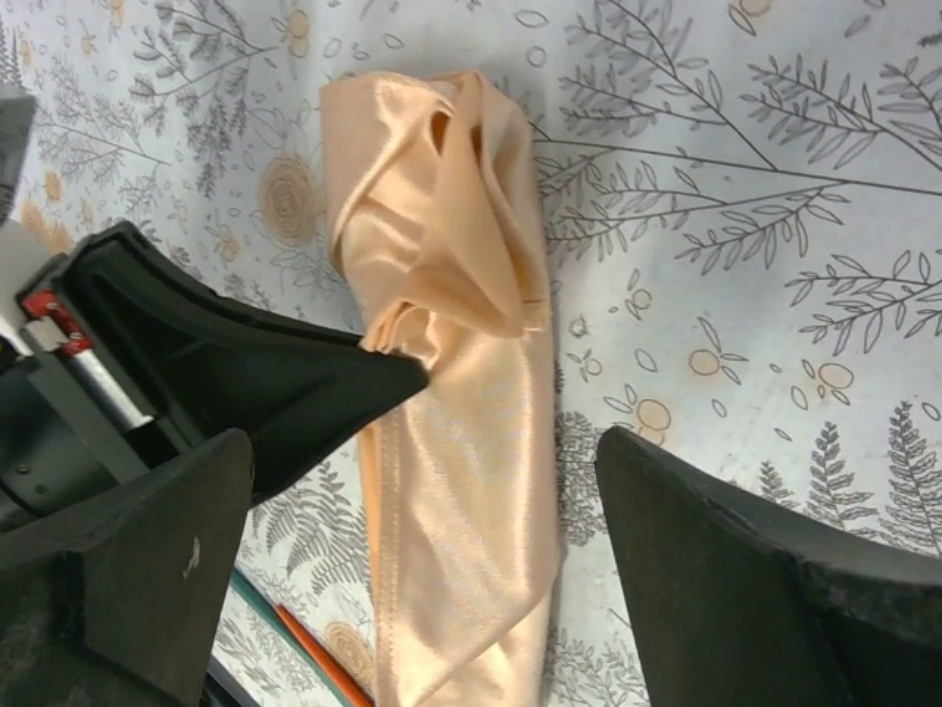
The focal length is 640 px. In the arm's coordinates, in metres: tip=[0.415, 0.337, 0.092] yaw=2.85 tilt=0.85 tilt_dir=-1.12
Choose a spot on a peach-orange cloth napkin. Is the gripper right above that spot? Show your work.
Peach-orange cloth napkin: at (440, 508)
Going straight down, the gripper lands at: (583, 356)
Gap right in the image ≈ -0.042 m
Gap up in the image ≈ -0.061 m
Image right, in the arm's axes = (cos(yaw), sin(yaw)) = (cos(2.85), sin(2.85)) = (-0.958, 0.287)
Image up, in the arm's axes = (-sin(yaw), cos(yaw)) = (-0.287, -0.958)
Move = gap right * image right + gap up * image up = -0.042 * (-0.958, 0.287) + (-0.061) * (-0.287, -0.958) = (0.058, 0.046) m
Goal = tip + move = (0.415, 0.337) + (0.058, 0.046) = (0.473, 0.383) m
Distance to move = sqrt(0.058^2 + 0.046^2) = 0.074 m
Lined up (within 0.02 m)? 0.074 >= 0.02, so no
